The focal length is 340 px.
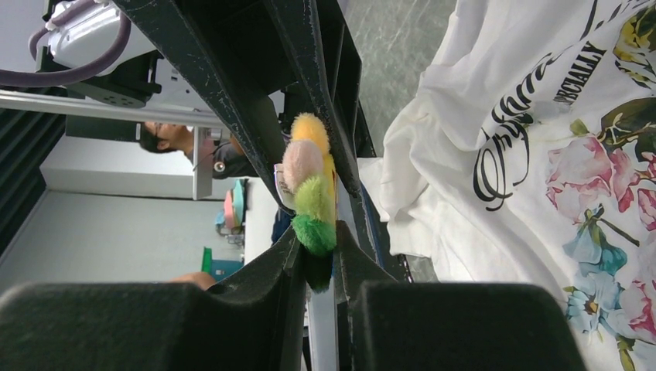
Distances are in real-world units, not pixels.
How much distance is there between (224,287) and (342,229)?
5.7cm

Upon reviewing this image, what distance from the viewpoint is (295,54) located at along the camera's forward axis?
0.125 metres

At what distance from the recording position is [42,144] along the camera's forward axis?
3.159 metres

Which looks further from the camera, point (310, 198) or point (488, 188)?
point (488, 188)

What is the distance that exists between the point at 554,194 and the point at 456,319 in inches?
8.87

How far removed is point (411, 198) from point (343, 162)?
25.6 cm

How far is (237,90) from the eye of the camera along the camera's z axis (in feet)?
0.448

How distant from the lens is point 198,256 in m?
3.073

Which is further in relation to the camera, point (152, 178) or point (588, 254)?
point (152, 178)

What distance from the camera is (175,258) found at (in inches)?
118.69

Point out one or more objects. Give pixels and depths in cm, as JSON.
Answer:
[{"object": "brooch", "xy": [313, 197], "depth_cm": 10.3}]

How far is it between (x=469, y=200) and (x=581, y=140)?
0.088 m

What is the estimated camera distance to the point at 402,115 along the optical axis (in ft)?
1.118

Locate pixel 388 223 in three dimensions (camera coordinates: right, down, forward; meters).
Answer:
(0.070, 0.051, 0.430)

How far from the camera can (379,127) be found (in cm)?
51.3

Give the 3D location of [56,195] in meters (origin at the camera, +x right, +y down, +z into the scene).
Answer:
(-2.684, 0.115, 3.202)

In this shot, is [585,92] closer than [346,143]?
No

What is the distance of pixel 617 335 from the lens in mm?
173
